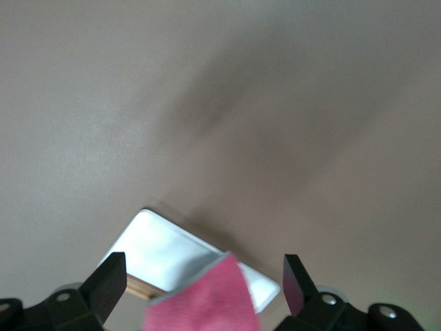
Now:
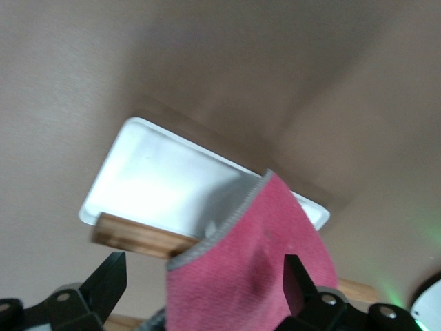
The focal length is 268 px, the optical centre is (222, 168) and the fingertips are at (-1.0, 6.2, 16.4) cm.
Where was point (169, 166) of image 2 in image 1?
[162, 241]
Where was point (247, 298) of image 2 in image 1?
out of view
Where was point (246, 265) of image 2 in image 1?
[192, 311]
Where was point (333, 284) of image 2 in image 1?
out of view
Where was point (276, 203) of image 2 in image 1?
[225, 274]
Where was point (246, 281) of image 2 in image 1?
[190, 321]
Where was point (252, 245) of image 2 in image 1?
[199, 299]
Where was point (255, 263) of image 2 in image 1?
[198, 311]
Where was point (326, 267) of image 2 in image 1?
[252, 323]
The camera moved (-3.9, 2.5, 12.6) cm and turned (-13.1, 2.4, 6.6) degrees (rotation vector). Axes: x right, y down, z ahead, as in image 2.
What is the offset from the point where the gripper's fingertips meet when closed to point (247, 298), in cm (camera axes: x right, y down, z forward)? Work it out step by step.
In image 1: out of view, so can't triangulate
Estimated depth ≈ 14.9 cm
Right of the camera = (x − centre x) × depth / focal length = (247 − 222) × 14.9 / 268 = 1.4 cm
Down from the camera = (y − centre y) × depth / focal length = (298 − 168) × 14.9 / 268 = 7.2 cm
Offset = (right, down, depth) − fingertips = (1.4, 7.2, 14.9) − (-1.0, 6.2, 16.4) = (2.4, 1.0, -1.5) cm
Is that point where the fingertips would close? maybe
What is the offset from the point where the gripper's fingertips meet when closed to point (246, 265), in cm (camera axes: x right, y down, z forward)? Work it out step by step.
In image 1: (192, 311)
Lens distortion: small
Without the rotation = (192, 311) rotated by (13.1, -2.4, -6.6) degrees = (196, 243)
Parallax in x = 196 − 246 = -50 px
Pixels from centre = 196 − 222 = -26 px
Depth = (focal length × move right − pixels from centre × move ahead) / parallax = (268 × (-3.9) − (-26) × 12.6) / (-50) = (-1045.2 − (-327.6)) / (-50) = -717.6 / (-50) = 14.4 cm
Right of the camera = (x − centre x) × depth / focal length = (246 − 222) × 14.4 / 268 = 1.3 cm
Down from the camera = (y − centre y) × depth / focal length = (265 − 168) × 14.4 / 268 = 5.2 cm
Offset = (right, down, depth) − fingertips = (1.3, 5.2, 14.4) − (-1.0, 6.2, 16.4) = (2.3, -1.0, -2.0) cm
Is that point where the fingertips would close? maybe
